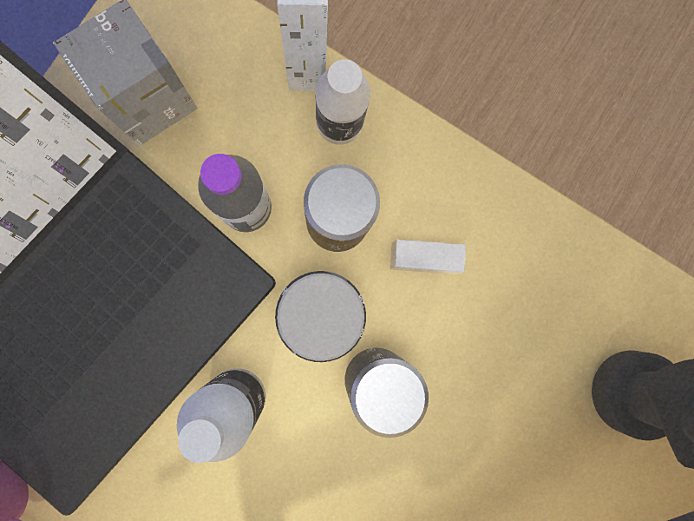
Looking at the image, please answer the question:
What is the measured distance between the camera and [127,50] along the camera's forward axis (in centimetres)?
49.4

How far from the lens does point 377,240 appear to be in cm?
61.5

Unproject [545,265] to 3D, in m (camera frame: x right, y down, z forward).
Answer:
(0.213, 0.005, 0.622)

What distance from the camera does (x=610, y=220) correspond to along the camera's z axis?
1.545m

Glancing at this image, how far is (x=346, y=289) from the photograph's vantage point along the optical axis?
0.469m

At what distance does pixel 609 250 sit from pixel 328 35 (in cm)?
114.0

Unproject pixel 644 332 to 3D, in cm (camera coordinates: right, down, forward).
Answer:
(32.1, 7.7, 62.2)

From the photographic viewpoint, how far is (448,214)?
62.0 cm

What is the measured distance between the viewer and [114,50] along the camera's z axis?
493 mm

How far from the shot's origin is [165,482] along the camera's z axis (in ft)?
1.923

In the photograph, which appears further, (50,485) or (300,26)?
(50,485)

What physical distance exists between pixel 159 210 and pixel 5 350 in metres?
0.204

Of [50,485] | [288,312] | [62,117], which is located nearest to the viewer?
[288,312]

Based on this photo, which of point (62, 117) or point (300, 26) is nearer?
point (300, 26)

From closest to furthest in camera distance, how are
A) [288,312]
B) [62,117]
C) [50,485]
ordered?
[288,312], [62,117], [50,485]

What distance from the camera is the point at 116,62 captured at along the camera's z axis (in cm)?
49.2

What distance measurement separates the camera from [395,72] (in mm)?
1545

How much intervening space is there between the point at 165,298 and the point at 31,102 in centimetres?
21.5

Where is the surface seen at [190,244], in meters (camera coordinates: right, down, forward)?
(-0.160, -0.016, 0.592)

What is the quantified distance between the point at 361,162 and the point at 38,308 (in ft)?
1.186

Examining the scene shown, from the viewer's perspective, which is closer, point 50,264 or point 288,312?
point 288,312

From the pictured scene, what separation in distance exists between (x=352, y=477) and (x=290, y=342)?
0.212 metres

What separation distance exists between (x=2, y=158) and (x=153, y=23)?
218 mm
